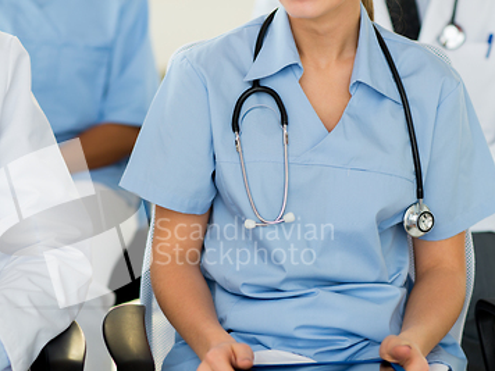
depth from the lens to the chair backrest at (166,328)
157 centimetres
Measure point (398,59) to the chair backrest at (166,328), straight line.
52 centimetres
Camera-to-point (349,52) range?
153 centimetres
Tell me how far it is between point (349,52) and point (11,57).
49 centimetres
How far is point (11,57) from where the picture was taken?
145 centimetres
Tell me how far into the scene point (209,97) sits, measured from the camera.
148 centimetres
